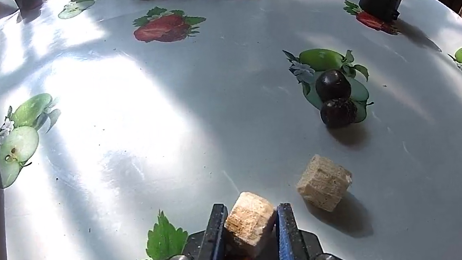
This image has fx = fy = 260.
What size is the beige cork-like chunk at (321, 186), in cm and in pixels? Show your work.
Physical span ≈ 2.4 cm
Edge pixels: (312, 204), (335, 163)
Apparent span = √((335 − 312)² + (204 − 163)²) = 47 px
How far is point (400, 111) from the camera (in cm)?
18.9
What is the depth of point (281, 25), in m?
0.248
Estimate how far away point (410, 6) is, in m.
0.346
